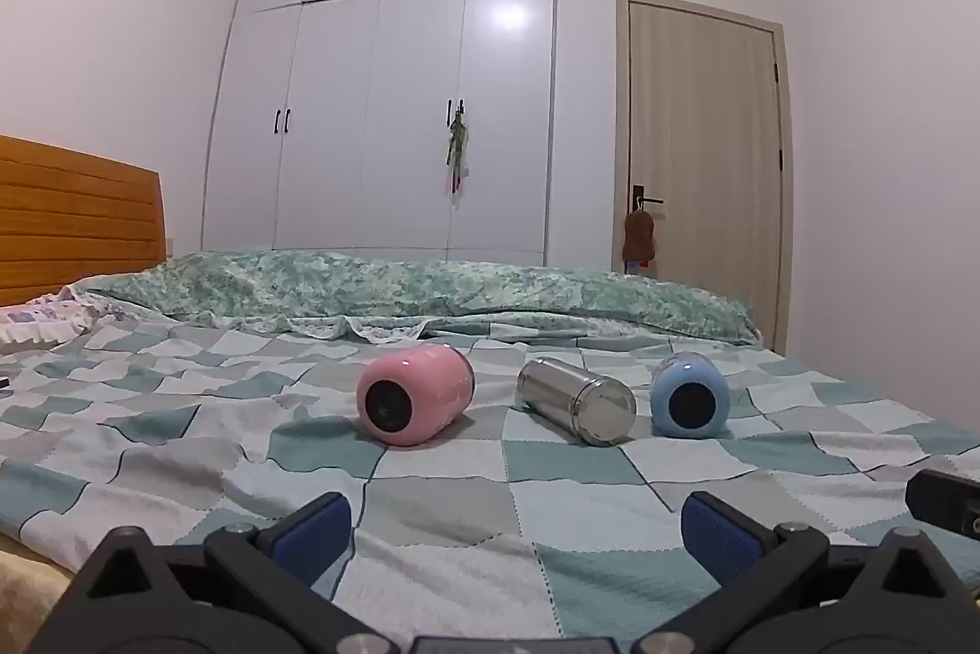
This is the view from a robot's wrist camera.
Tell me the distance from the camera to the blue cup located at (688,395). No need to be exact.

47 cm.

Tell me the distance from the camera to the pink cup located at (415,395). No need to be exact.

42 cm.

Tell me the distance from the camera to the door located at (704,148). No need to be exact.

215 cm.

Tell me the distance from the camera to the steel cup located at (577,402). No need to be exact.

46 cm.

Tell me the distance from the camera to the white wardrobe located at (380,99). No need to be exact.

208 cm.

Tell me the distance from the camera to the checked bedspread located at (449,517). No need to be exact.

29 cm.

